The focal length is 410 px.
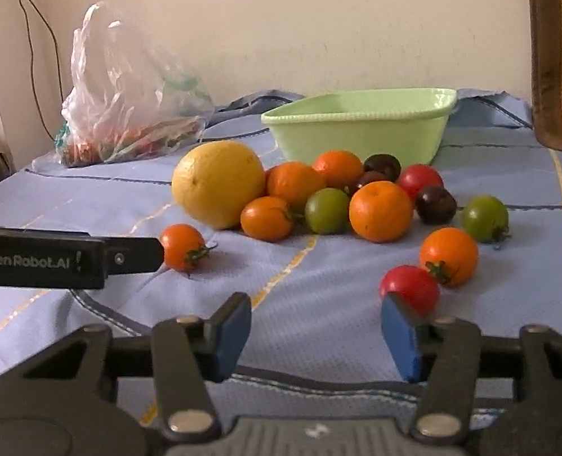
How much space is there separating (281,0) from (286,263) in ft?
1.41

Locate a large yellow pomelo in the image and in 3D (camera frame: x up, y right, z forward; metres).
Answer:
[218, 183], at (0.029, -0.040, 0.269)

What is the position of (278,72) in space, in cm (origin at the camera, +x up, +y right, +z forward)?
(22.1, -0.6, 57.2)

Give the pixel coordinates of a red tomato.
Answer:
(410,288)

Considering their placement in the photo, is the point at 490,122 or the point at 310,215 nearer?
the point at 310,215

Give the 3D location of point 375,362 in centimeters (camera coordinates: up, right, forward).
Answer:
(-5.4, 3.7, 15.8)

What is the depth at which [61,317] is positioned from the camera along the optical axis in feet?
0.74

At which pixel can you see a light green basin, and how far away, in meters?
(361, 122), 0.322 meters

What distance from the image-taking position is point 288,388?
0.16m

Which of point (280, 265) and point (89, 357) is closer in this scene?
point (89, 357)

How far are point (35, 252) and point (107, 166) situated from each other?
1.457 feet

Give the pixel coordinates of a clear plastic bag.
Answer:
(127, 100)

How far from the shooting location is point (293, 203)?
27.2 centimetres

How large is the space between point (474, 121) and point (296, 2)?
11.18 inches

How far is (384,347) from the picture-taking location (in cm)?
16.5

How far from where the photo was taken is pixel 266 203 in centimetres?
26.1

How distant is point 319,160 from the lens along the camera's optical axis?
0.30 m

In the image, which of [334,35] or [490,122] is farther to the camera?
[334,35]

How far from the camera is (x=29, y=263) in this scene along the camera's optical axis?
13.3cm

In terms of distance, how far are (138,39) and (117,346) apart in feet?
1.74

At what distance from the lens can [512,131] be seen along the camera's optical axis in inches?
16.25

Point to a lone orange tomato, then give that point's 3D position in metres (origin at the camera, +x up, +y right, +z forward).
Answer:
(183, 246), at (-0.011, -0.057, 0.243)
